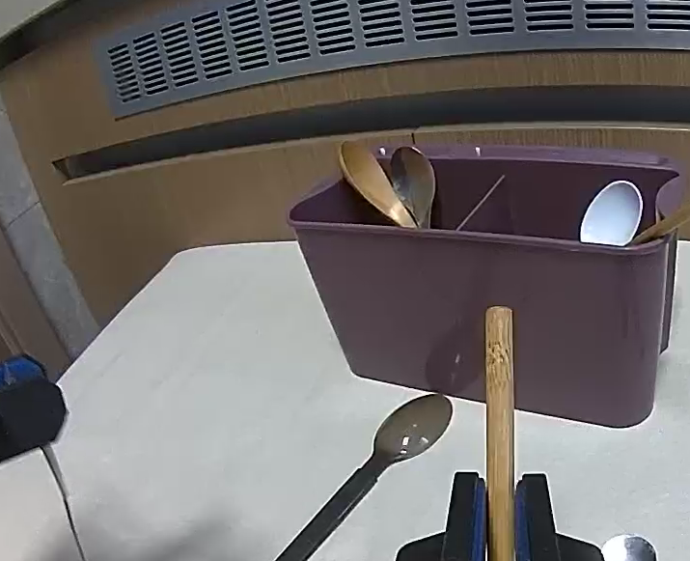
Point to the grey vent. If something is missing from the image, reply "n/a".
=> (483, 2)
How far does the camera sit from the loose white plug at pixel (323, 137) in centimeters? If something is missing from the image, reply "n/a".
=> n/a
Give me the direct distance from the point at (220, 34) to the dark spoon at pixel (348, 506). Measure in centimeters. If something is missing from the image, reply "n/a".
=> 36.4 cm
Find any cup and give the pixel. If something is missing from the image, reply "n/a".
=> n/a
